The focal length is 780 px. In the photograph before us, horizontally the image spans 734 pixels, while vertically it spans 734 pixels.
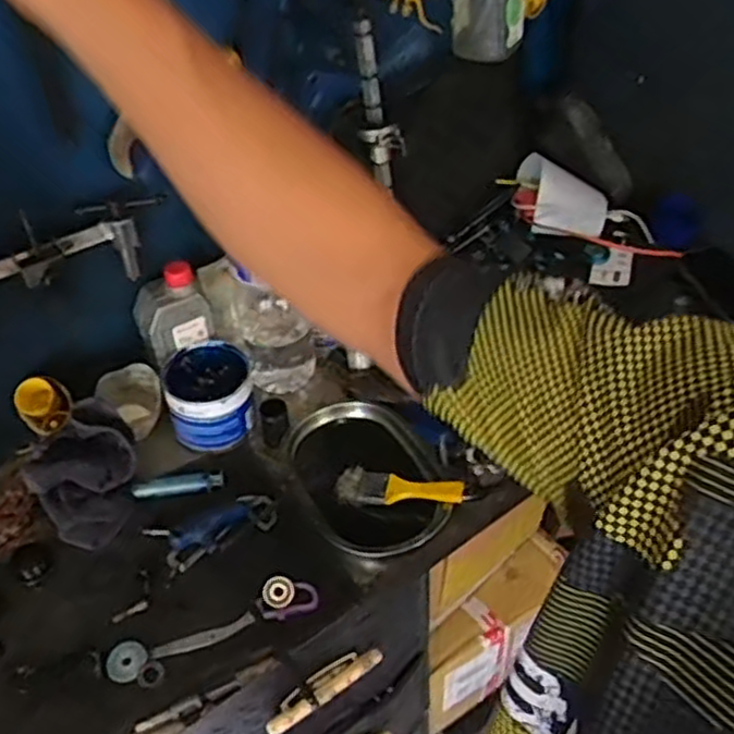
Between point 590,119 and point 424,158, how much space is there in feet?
0.770

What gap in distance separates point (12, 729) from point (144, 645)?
0.421 ft

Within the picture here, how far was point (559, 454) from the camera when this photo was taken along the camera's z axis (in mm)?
335

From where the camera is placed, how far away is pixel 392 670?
94.3cm

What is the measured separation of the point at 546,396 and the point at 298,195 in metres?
0.158

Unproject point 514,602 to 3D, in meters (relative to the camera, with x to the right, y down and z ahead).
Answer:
(0.226, 0.361, 1.190)

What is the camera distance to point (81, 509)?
0.817 m

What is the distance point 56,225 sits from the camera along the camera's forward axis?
812 mm

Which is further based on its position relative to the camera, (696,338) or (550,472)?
(550,472)

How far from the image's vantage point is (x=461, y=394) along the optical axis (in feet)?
1.214

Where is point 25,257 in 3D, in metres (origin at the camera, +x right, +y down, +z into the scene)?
(-0.342, -0.110, 0.777)

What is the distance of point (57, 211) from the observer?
2.646ft

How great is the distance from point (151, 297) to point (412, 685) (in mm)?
592

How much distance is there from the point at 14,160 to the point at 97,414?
26.8cm

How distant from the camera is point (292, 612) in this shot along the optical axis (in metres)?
0.756

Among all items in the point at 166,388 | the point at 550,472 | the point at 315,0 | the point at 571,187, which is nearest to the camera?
the point at 550,472

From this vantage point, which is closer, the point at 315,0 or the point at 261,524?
the point at 315,0

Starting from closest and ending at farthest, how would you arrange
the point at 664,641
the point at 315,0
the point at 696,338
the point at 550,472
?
1. the point at 664,641
2. the point at 696,338
3. the point at 550,472
4. the point at 315,0

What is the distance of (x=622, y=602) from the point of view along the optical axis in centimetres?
29.5

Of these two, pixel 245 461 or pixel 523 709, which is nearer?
pixel 523 709

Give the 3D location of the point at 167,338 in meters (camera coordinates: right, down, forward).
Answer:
(-0.231, -0.033, 0.897)

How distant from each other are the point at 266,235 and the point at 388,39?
2.075 ft

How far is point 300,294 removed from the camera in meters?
0.438
